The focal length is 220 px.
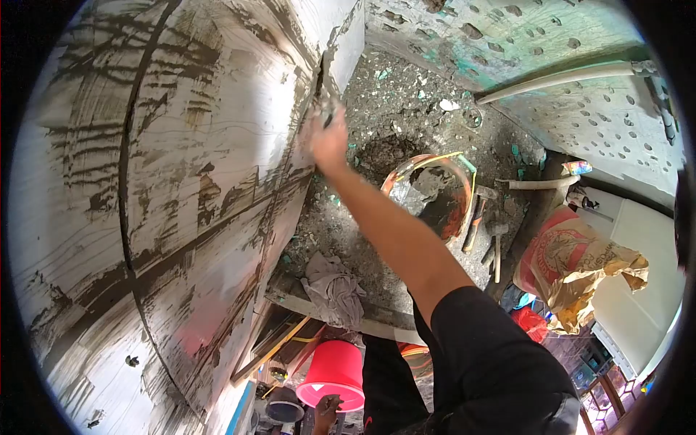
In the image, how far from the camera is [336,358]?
3.152ft

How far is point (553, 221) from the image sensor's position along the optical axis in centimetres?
52.8

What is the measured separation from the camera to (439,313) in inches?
9.12

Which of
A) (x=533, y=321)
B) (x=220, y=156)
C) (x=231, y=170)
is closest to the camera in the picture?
(x=220, y=156)

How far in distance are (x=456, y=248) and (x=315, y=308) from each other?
0.600 metres

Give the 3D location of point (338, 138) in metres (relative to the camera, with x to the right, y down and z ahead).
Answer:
(-0.018, -0.135, 0.355)

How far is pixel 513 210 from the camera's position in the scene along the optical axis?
29.98 inches

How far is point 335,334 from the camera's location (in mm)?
1065

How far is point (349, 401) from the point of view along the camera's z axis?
950 millimetres

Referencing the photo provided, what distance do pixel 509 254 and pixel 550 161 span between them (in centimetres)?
47.3

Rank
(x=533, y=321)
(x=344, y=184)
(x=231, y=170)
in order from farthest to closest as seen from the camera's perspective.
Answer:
(x=533, y=321), (x=344, y=184), (x=231, y=170)

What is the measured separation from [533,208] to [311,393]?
4.345 ft

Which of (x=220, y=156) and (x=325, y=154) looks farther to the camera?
(x=325, y=154)

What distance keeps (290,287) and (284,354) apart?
15.81 inches

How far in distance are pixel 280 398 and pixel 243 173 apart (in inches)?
66.73

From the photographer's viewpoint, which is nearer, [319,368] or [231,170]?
[231,170]

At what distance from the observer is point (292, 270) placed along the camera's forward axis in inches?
35.18

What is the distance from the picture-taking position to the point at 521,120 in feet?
1.938

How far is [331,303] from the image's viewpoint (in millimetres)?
779

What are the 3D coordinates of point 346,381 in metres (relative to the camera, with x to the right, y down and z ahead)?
(-0.012, 0.734, 0.823)

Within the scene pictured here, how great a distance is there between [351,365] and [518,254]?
929 mm

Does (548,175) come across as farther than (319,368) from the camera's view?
No

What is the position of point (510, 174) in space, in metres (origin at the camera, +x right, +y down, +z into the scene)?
(0.663, -0.186, 0.729)
